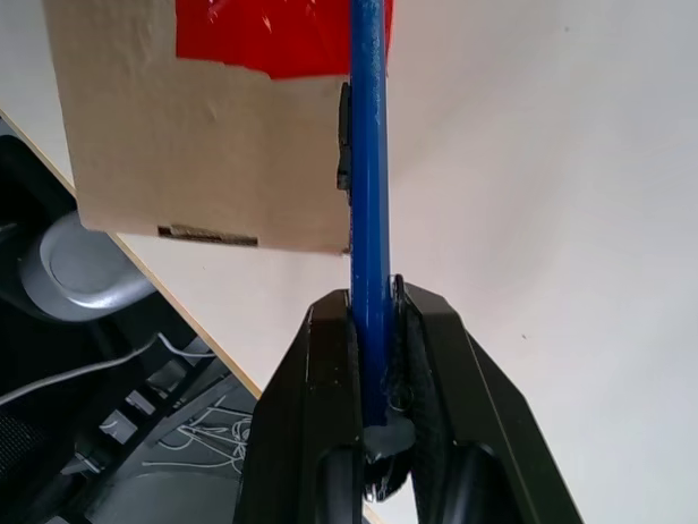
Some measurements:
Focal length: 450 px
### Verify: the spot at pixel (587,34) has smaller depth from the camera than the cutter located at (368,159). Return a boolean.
False

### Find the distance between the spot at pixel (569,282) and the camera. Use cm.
20.0

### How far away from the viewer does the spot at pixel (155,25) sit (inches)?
4.6

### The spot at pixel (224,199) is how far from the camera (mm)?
133

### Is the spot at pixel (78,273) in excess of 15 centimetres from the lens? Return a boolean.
True

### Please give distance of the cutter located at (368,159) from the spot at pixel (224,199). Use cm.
6.3

